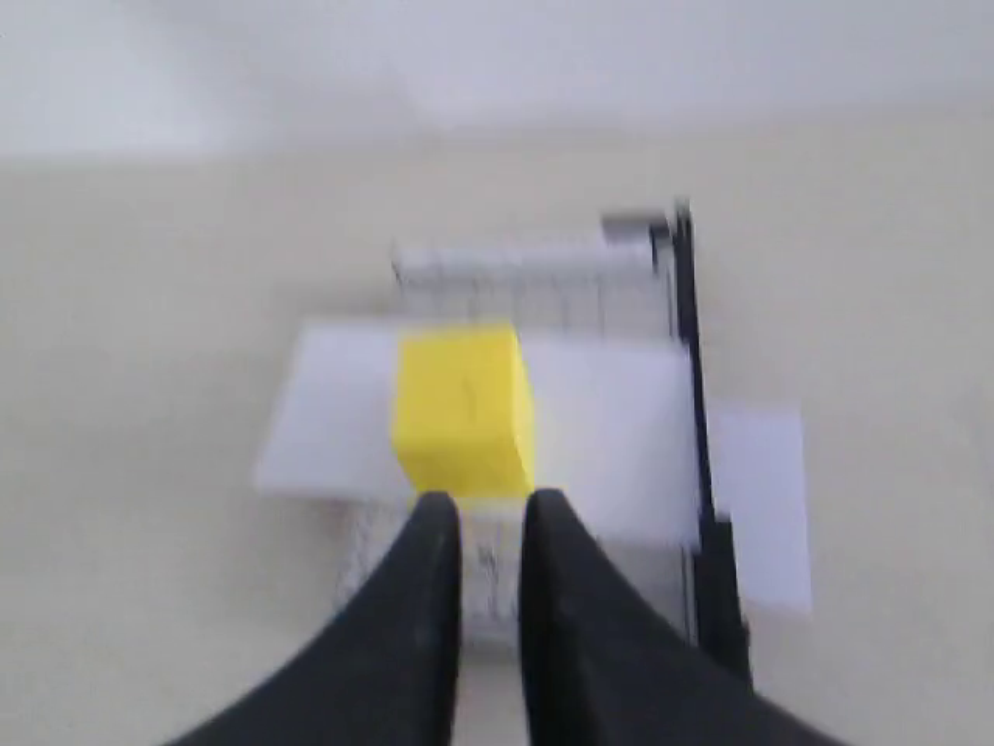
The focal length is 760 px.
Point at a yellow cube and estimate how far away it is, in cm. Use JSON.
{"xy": [463, 415], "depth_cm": 36.3}
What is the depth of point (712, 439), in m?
0.44
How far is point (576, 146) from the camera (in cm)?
58.2
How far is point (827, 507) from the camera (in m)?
0.41
